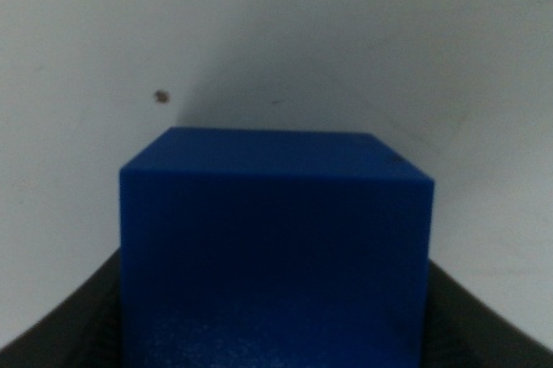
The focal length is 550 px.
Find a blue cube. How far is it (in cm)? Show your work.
Position in the image: (276, 248)
Opposite edges: (120, 247), (427, 247)
Apparent size = 427 − 120 = 307 px
Physical size ≈ 5.5 cm
Depth = focal length × physical size / apparent size = 550 × 5.5 / 307 = 9.9 cm
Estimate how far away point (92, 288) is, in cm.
9.7
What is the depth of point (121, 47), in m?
0.155
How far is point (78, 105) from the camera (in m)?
0.158
